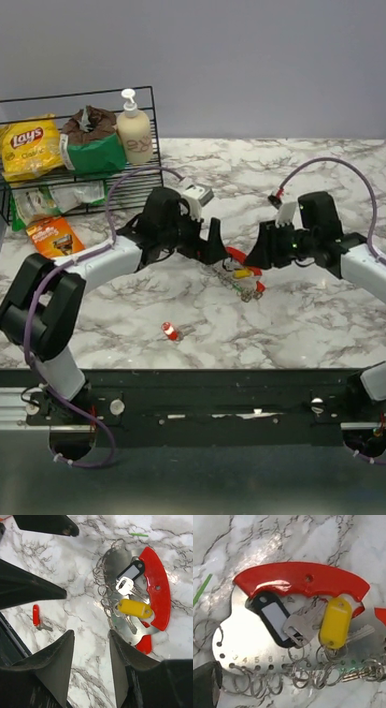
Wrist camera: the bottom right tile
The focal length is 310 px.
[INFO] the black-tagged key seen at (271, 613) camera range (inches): 9.2
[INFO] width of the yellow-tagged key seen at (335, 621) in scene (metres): 0.023
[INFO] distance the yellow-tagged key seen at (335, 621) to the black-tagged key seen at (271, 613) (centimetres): 5.3
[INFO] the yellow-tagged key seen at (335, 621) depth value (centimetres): 25.1
